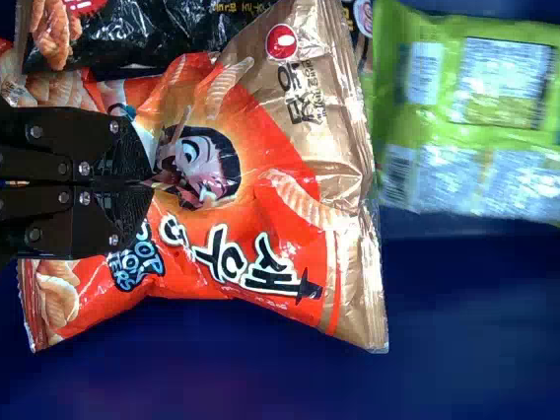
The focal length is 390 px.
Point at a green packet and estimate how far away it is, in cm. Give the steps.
Pixel: (480, 104)
Edge pixels: (472, 214), (491, 19)
Span in pixels = √((491 - 472)² + (214 - 19)²) = 196 px
Real span ≈ 14.0 cm
Distance from the camera = focal length × real span / span in pixels = 390 × 14.0 / 196 = 27.9 cm
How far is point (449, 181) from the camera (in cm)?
28.3
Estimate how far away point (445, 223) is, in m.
0.347
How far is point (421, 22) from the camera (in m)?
0.256
